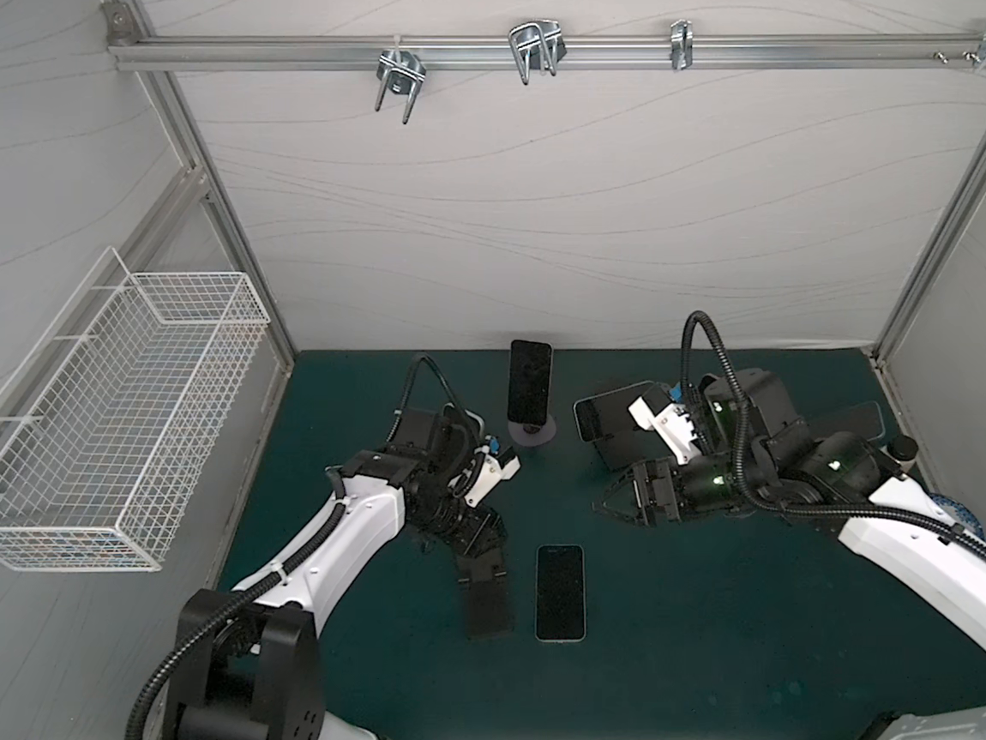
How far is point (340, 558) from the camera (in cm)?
51.9
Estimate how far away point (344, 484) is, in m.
0.604
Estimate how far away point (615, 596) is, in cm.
91.8
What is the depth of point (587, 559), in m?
0.949
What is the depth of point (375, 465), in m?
0.638
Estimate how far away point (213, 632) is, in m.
0.437
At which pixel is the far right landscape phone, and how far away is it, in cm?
(864, 422), 93.9 cm
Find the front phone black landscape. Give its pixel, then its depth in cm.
(562, 573), 93.7 cm
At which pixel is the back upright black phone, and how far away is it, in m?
(528, 397), 1.067 m
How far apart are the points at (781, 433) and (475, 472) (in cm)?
36.1
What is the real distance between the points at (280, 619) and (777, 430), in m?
0.427
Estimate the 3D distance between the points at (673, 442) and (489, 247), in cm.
59.1
